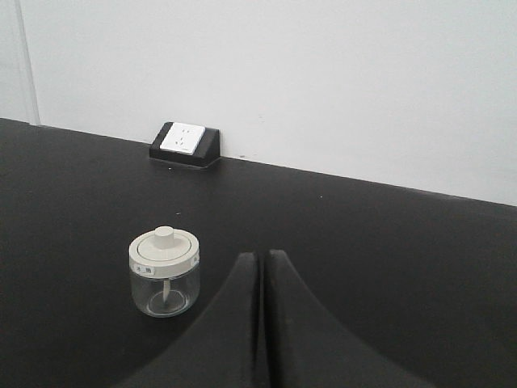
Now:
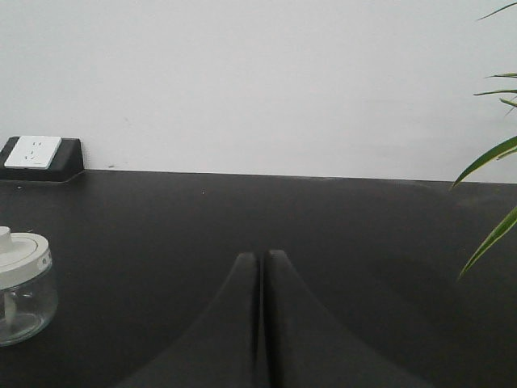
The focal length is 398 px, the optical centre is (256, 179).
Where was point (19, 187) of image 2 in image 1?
[170, 169]
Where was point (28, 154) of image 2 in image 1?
[178, 140]
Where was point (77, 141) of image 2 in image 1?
[217, 131]
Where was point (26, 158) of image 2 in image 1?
[176, 143]
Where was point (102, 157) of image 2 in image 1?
[236, 147]
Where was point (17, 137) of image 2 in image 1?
[171, 123]
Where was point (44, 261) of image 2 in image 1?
[195, 259]
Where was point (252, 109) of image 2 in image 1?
[380, 118]
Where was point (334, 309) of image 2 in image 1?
[434, 348]
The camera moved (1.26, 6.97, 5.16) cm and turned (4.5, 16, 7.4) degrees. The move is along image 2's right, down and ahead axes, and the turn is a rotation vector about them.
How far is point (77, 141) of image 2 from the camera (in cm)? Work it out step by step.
In image 1: (217, 131)
Lens distortion: small
Corrected for the turn = (217, 131) rotated by (-4.5, -16, -7.4) degrees = (95, 174)
Disparity in y = 174 - 141 = 33 px
Pixels from centre = 174 - 179 = -5 px
Depth = (focal length * move down - pixels from centre * move ahead) / disparity = (398 * 6.97 - (-5) * 5.16) / 33 = (2774.06 - (-25.8)) / 33 = 2799.86 / 33 = 84.8 cm
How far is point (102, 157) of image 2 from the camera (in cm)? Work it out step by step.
In image 1: (236, 147)
Lens distortion: small
Corrected for the turn = (236, 147) rotated by (-4.5, -16, -7.4) degrees = (118, 188)
Disparity in y = 188 - 157 = 31 px
Pixels from centre = 188 - 179 = 9 px
Depth = (focal length * move down - pixels from centre * move ahead) / disparity = (398 * 6.97 - 9 * 5.16) / 31 = (2774.06 - 46.44) / 31 = 2727.62 / 31 = 88.0 cm
